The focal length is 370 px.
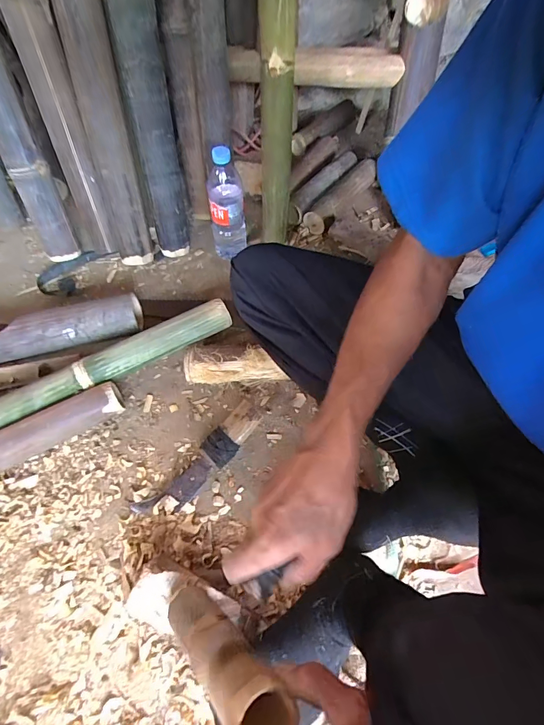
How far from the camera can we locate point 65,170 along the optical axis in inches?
28.60

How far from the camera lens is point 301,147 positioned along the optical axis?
96.9 cm

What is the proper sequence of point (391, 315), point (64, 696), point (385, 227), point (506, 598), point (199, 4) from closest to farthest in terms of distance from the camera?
point (506, 598) < point (391, 315) < point (64, 696) < point (199, 4) < point (385, 227)

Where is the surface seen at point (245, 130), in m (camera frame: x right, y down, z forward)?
(-0.074, -0.639, 1.006)

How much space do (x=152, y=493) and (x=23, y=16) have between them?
768 millimetres

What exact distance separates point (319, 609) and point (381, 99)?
4.063 feet

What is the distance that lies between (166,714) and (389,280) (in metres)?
0.56

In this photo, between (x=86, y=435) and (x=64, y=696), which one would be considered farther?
(x=86, y=435)

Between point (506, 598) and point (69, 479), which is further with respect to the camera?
point (69, 479)

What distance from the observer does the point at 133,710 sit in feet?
1.44

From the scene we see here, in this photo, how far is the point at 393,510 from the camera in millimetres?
464

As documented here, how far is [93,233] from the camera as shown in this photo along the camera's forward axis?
78.2 cm

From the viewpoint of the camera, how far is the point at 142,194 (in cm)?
73.1

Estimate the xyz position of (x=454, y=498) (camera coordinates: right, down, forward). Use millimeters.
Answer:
(216, 161, 432)

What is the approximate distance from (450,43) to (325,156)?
449 millimetres

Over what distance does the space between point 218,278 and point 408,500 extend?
56.3 centimetres

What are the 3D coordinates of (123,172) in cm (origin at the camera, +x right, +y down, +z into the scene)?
(-26.8, -34.5, 66.2)

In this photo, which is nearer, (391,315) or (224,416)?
(391,315)

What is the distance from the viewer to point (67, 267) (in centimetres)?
79.1

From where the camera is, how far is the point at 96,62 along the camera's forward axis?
58.1cm

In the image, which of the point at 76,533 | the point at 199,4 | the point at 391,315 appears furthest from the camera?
the point at 199,4

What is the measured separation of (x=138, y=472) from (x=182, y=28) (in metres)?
0.75

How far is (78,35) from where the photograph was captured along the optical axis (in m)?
0.56
